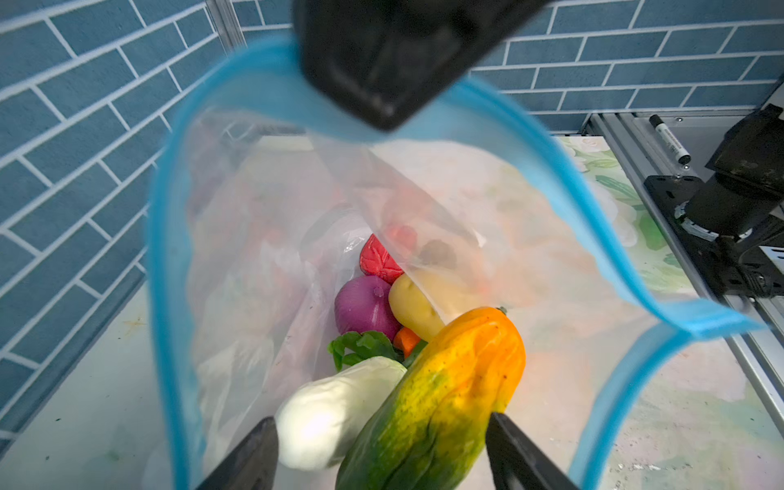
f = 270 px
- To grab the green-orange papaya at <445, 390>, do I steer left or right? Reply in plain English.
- Right.
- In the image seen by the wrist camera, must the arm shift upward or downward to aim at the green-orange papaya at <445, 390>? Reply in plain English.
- Up.
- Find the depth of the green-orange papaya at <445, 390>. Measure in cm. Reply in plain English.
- Approximately 9.0 centimetres.
